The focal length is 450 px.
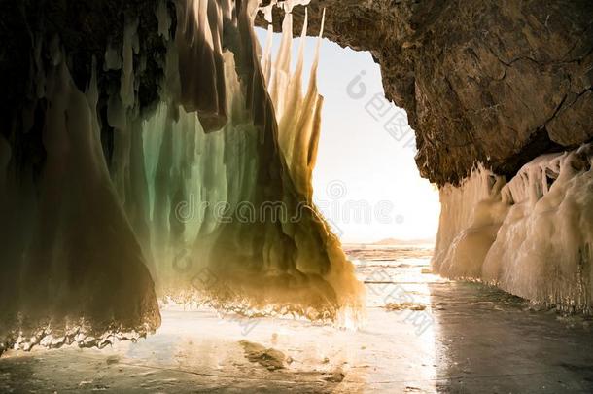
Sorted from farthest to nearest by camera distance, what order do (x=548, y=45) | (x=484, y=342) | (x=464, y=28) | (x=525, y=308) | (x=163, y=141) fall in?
(x=464, y=28)
(x=548, y=45)
(x=525, y=308)
(x=163, y=141)
(x=484, y=342)

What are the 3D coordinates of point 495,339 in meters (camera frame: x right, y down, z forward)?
(1.48, 1.06, 3.38)

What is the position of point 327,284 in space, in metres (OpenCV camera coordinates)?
(0.24, 0.69, 3.59)

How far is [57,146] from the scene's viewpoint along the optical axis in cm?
281

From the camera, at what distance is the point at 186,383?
2.33 m

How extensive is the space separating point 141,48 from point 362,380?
2.76m

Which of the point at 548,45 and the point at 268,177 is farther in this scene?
the point at 548,45

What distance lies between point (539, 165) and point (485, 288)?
214 cm

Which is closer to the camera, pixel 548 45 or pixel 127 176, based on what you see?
pixel 127 176

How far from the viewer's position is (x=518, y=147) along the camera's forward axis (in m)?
7.78

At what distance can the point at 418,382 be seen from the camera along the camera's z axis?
2.36 m

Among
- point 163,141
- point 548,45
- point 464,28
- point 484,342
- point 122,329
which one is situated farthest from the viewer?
point 464,28

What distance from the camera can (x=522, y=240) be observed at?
21.6 feet

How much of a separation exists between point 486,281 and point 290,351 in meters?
5.54

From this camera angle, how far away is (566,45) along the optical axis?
6.00 m

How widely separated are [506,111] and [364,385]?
654 centimetres

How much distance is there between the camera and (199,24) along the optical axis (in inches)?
133

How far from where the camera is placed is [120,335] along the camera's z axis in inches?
101

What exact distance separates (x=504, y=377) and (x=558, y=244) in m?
3.61

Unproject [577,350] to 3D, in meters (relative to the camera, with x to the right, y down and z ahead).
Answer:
(1.87, 1.02, 3.00)

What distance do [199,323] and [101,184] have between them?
186 cm

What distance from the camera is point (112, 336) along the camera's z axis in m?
2.55
